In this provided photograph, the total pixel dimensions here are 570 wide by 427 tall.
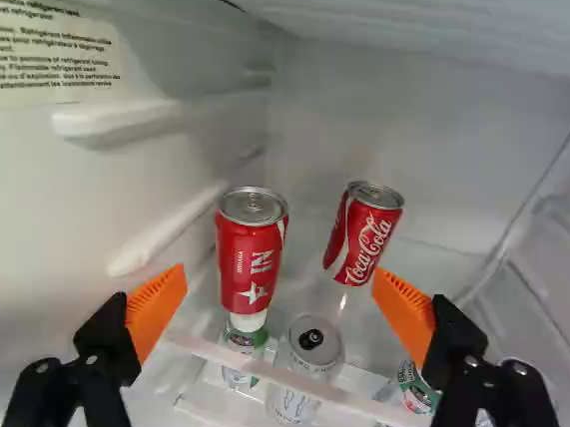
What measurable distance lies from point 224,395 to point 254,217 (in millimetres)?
280

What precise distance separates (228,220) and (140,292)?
6.8 cm

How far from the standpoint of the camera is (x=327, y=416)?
0.977 feet

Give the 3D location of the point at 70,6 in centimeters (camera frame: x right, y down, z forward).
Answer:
(-8.4, -8.1, 8.9)

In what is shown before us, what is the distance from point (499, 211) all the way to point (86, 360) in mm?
450

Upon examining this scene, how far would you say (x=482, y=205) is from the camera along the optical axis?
0.33 metres

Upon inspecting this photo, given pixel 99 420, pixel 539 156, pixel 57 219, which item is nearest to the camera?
pixel 99 420

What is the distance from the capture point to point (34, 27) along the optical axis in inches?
3.16

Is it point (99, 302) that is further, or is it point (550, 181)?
point (550, 181)

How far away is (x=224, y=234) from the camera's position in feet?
0.56

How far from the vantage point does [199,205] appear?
21.5 centimetres

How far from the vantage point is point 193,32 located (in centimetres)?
15.8

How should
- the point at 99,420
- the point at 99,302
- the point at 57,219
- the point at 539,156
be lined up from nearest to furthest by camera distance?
1. the point at 99,420
2. the point at 57,219
3. the point at 99,302
4. the point at 539,156

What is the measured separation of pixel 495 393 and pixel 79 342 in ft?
0.59

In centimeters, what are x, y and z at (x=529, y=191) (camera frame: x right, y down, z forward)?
(31.9, -2.9, 30.7)

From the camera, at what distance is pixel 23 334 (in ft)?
0.33

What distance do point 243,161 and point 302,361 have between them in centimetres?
22.4

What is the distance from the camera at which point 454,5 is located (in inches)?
3.64

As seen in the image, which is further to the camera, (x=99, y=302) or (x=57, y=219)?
(x=99, y=302)

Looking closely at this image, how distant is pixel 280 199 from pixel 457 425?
0.513 feet

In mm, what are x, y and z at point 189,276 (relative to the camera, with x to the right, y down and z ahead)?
(-93, 62, 228)

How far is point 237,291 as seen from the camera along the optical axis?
19.4 cm

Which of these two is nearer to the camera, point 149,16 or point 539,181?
point 149,16
